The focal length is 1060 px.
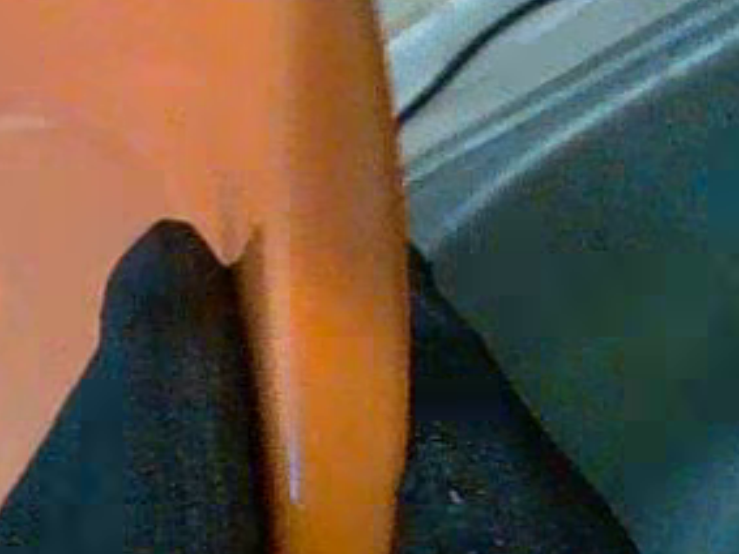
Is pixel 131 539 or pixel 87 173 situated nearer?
pixel 131 539

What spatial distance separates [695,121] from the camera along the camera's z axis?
14.30 inches

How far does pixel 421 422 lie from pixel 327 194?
0.051ft

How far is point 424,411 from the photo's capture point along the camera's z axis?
0.068 metres

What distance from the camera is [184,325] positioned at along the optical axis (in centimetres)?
7.2

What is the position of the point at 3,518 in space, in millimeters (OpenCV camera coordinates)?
(-23, 15, 64)

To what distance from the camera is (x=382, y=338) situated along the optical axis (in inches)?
2.66

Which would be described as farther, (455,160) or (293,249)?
(455,160)

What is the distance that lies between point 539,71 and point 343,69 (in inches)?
14.60

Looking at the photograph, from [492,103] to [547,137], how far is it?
5.9 centimetres

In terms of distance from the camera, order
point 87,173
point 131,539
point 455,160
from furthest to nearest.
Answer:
point 455,160 > point 87,173 > point 131,539

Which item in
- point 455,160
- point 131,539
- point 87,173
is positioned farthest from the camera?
point 455,160

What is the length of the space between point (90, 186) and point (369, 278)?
92 millimetres

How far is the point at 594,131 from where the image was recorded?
0.376 metres

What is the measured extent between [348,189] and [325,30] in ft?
0.038

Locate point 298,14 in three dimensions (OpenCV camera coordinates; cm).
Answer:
(-0.5, -1.8, 7.1)

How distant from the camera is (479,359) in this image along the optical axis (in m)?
0.072

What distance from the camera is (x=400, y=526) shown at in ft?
0.210

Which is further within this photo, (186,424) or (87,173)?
(87,173)

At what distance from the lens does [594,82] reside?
38.7 centimetres

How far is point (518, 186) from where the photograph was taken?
38.7 cm

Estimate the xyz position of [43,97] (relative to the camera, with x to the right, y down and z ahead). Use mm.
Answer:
(-50, -27, 154)
